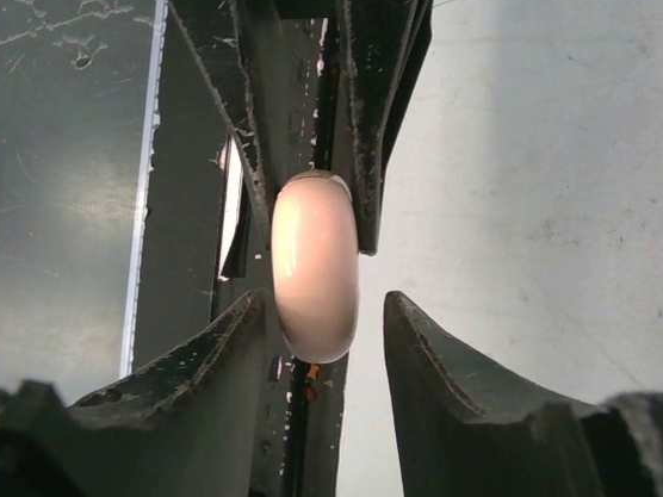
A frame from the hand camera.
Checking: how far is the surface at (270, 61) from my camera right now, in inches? About 5.6 inches
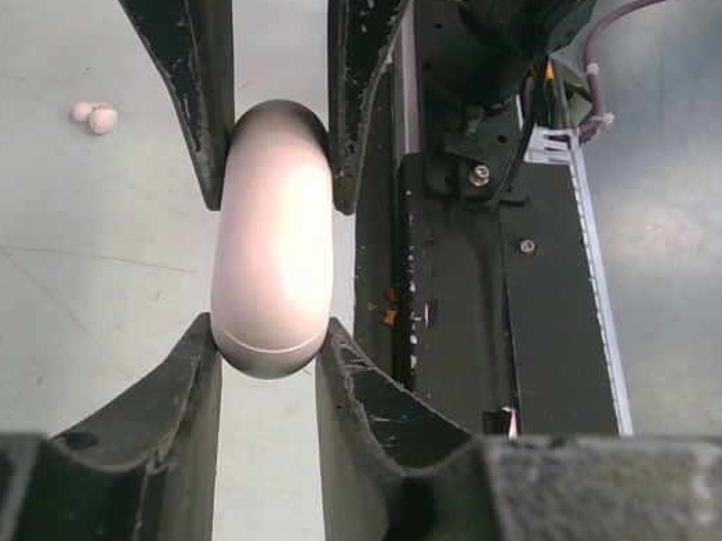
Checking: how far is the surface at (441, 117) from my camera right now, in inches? About 16.3 inches
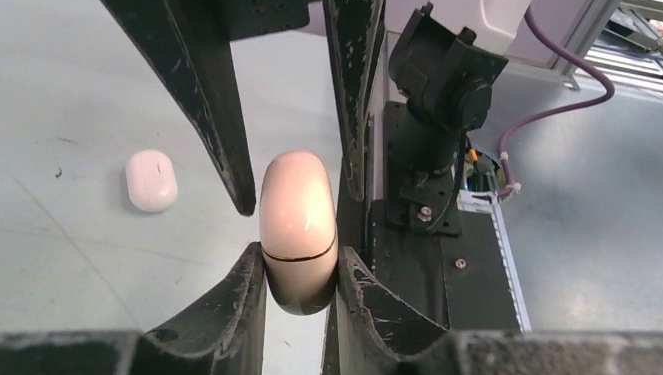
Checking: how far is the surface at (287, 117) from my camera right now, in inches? About 19.3 inches
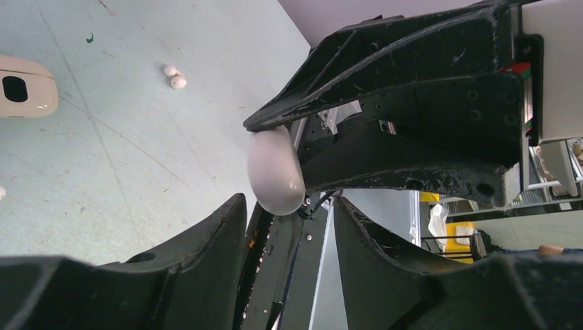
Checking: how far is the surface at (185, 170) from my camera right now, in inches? About 12.8 inches
